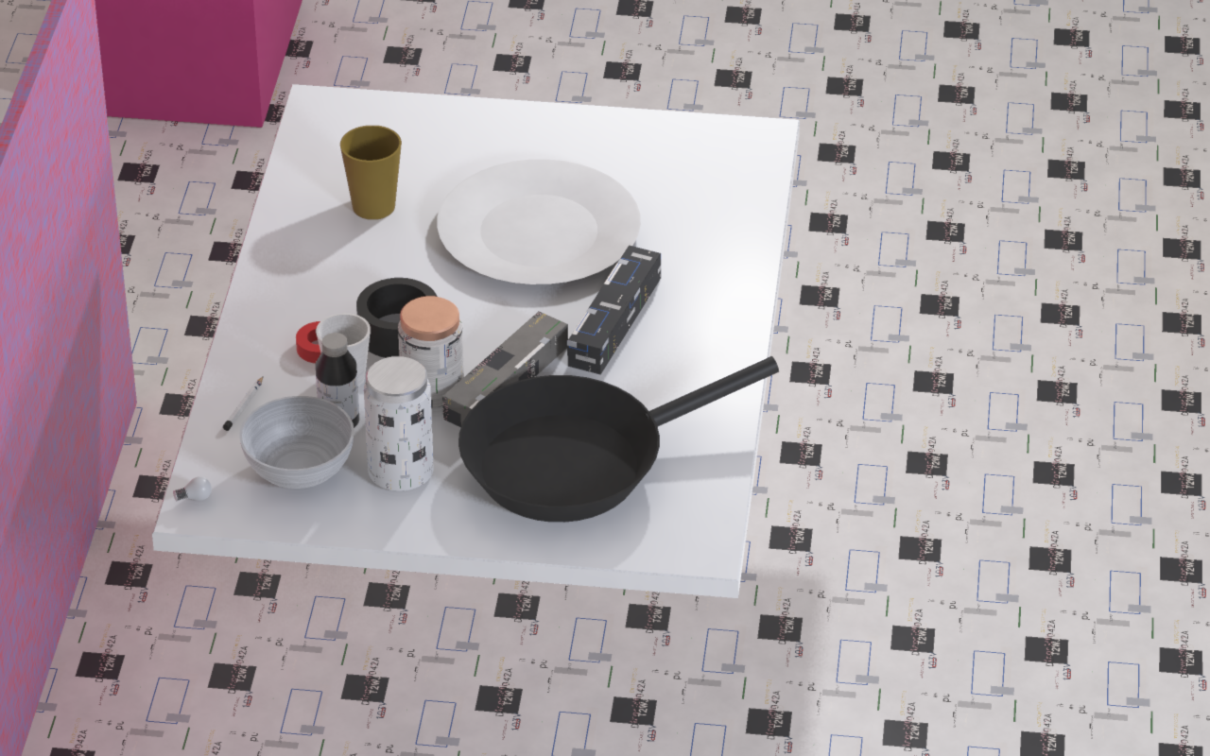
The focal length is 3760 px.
What's the distance from my viewpoint to the bowl seen at (297, 440)? Measure in centimetres. A rough figure will do.
Answer:
about 452 cm
What's the depth to the cup seen at (371, 169)? Measure in centimetres. A rough figure will do.
Answer:
about 480 cm
The jar seen at (433, 342) is how far from the camera? Measure in centimetres. A rough figure will do.
Answer:
about 452 cm
Need the closer of pixel (784, 284) and pixel (367, 303) to the camera.
Answer:
pixel (367, 303)
